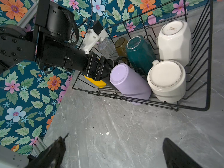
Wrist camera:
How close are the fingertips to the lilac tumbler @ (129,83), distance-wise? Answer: 18 cm
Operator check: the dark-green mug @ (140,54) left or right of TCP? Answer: Right
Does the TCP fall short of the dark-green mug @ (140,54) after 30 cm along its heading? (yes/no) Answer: No
